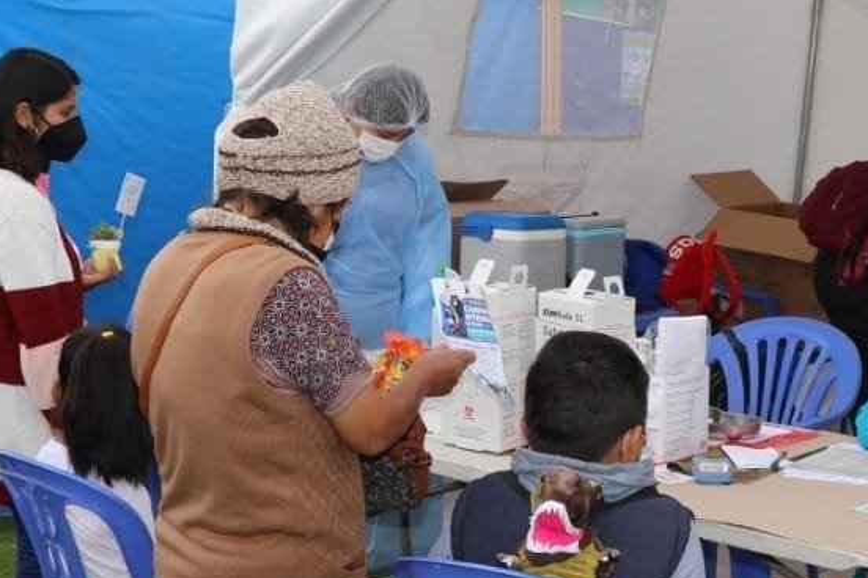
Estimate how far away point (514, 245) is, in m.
4.512
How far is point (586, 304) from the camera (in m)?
3.305
